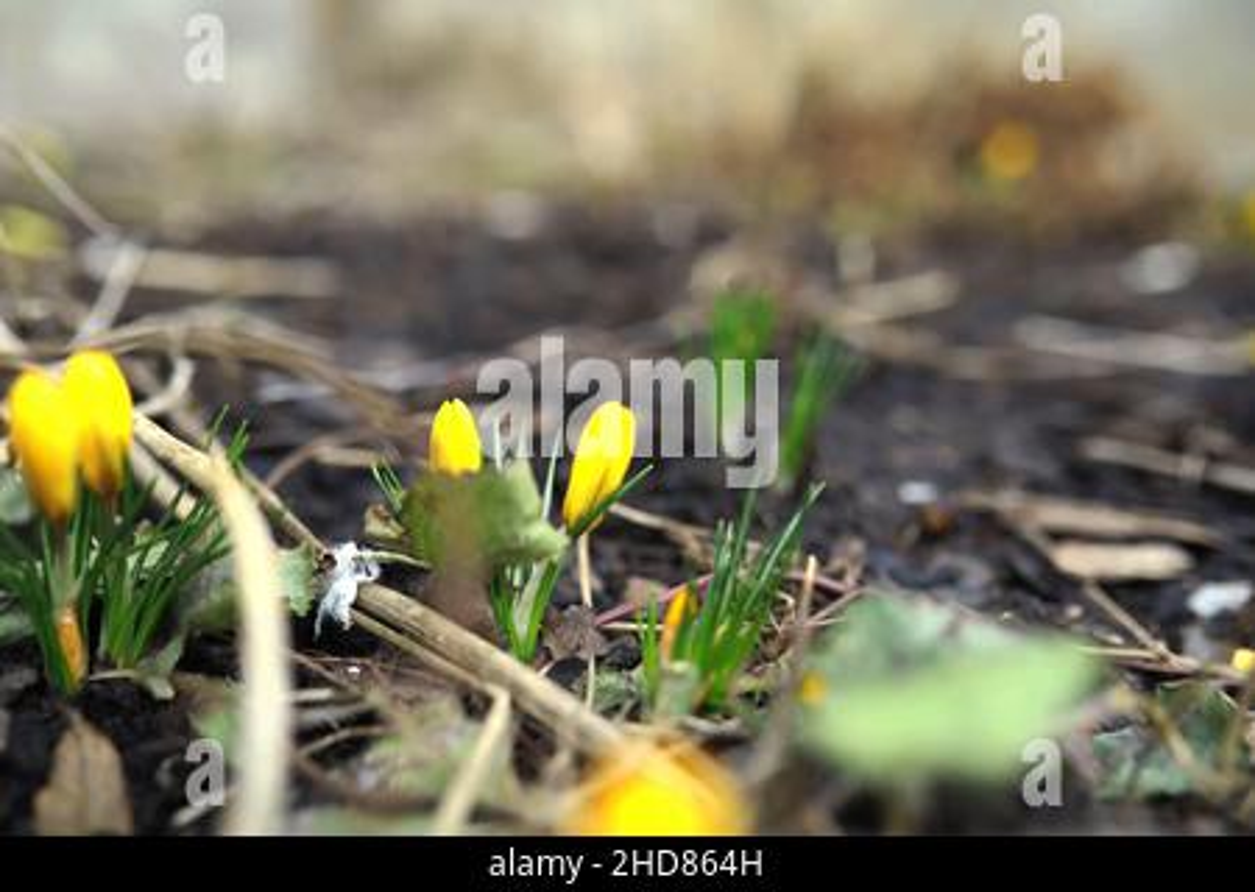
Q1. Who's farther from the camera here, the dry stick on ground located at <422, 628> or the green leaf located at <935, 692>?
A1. The dry stick on ground

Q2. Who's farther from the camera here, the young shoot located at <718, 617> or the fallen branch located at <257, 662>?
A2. The young shoot

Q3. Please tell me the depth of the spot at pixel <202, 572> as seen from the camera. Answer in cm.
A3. About 54.1 cm

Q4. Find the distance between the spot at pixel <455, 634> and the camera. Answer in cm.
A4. About 53.9 cm

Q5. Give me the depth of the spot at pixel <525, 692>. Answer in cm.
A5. About 51.5 cm

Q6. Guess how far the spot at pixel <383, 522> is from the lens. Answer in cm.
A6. About 56.8 cm

